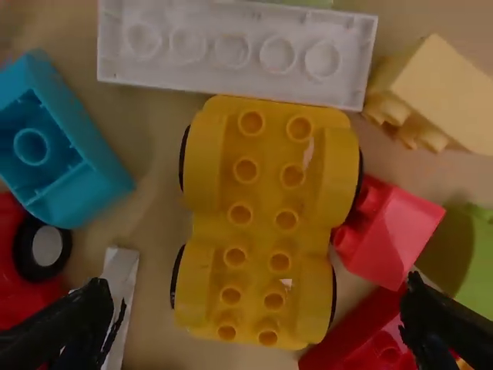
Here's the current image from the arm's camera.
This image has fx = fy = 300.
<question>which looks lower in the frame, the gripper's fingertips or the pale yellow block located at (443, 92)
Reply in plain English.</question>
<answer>The gripper's fingertips are lower in the frame.</answer>
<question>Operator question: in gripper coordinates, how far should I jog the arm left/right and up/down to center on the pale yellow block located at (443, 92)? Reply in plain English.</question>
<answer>The in-plane displacement from the gripper axis to the pale yellow block located at (443, 92) amounts to 2.3 in to the right and 2.3 in up.</answer>
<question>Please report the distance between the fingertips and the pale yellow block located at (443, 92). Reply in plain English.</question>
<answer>The pale yellow block located at (443, 92) sits 3.4 in from the gripper's fingertips.</answer>
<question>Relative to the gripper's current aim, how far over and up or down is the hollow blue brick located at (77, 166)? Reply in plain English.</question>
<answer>The horizontal and vertical correction to target the hollow blue brick located at (77, 166) is 2.5 in to the left and 1.3 in up.</answer>
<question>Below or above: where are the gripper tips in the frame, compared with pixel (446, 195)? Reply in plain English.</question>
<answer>In the frame, the gripper tips are below pixel (446, 195).</answer>
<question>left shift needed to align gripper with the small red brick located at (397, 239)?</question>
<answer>no</answer>
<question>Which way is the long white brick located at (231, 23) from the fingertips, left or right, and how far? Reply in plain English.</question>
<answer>The left/right gap between the gripper fingers and the long white brick located at (231, 23) measures 0.3 in to the left.</answer>
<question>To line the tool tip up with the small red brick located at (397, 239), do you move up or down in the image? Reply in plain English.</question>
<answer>Going by the hand-eye camera, the hand must shift toward the small red brick located at (397, 239) up.</answer>
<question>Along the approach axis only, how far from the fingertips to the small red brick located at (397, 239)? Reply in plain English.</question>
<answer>In the gripper's forward direction, the gap from the tips to the small red brick located at (397, 239) measures 0.6 in.</answer>
